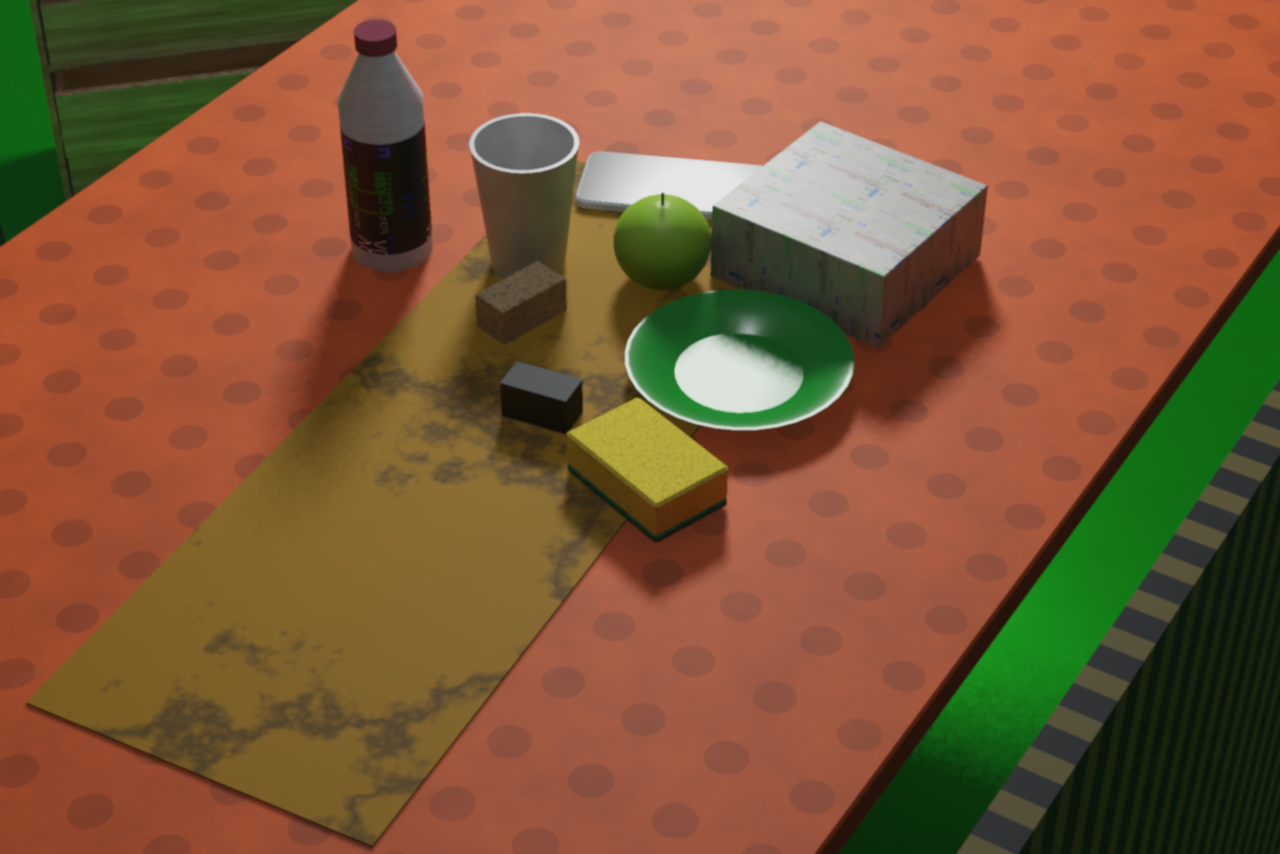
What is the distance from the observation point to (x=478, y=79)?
1980 mm

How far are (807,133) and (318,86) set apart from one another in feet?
1.426

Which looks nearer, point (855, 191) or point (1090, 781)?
point (1090, 781)

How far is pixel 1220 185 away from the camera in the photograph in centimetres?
185.9

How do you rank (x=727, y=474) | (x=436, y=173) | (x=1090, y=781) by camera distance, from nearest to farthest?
(x=1090, y=781) < (x=727, y=474) < (x=436, y=173)

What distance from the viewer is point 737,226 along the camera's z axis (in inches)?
67.53

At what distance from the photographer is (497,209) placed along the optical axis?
1710mm

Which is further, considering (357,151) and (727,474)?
(357,151)

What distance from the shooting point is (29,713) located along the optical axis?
142.0 centimetres

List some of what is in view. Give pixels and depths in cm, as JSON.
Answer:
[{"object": "bottle", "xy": [384, 155], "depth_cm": 170.4}, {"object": "cup", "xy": [525, 189], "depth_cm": 168.9}]

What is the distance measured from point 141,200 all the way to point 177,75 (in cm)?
152.6

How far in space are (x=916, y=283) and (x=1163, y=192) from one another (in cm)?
26.8

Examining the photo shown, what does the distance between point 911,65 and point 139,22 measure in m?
1.440

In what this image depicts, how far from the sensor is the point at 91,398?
1652mm

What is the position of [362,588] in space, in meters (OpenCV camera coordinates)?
(-0.175, 0.102, 1.502)

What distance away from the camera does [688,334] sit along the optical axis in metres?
1.694

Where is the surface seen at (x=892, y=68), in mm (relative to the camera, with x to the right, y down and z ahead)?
(212, -300, 1994)

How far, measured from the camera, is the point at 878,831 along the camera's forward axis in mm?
2416
